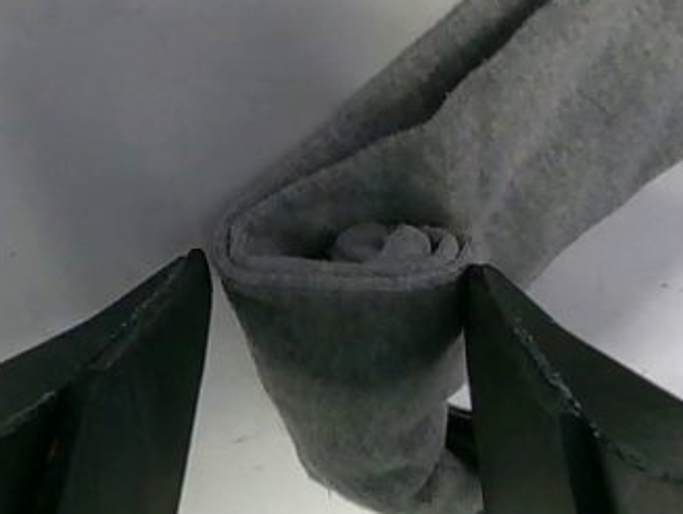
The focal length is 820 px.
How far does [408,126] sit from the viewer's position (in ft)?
0.502

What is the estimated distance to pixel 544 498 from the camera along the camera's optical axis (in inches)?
3.29

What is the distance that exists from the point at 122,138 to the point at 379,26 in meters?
0.048

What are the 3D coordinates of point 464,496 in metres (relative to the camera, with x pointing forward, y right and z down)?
(0.174, 0.026, 0.049)

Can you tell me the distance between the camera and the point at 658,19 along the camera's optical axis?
158 millimetres

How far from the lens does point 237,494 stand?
0.220 metres

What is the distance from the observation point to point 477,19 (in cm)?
14.6

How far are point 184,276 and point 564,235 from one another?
0.321ft

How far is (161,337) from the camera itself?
11.7cm

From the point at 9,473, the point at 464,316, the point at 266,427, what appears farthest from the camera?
the point at 266,427

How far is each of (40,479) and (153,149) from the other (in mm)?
74

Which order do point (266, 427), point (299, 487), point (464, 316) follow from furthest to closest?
point (299, 487)
point (266, 427)
point (464, 316)

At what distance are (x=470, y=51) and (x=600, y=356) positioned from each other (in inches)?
2.77

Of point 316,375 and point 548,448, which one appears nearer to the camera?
point 548,448

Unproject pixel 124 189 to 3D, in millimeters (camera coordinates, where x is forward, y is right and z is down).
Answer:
(143, -38, -12)

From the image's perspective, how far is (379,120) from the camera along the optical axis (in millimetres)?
152

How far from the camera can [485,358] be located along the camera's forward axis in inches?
4.81

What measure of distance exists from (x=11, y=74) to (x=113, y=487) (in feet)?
0.206

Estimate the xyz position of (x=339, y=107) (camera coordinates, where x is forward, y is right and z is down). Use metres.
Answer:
(0.150, 0.000, -0.028)

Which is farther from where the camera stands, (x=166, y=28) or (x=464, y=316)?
(x=464, y=316)

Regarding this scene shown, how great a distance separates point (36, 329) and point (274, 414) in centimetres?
6.8

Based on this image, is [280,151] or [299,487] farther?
[299,487]

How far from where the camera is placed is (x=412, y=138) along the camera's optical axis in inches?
5.82
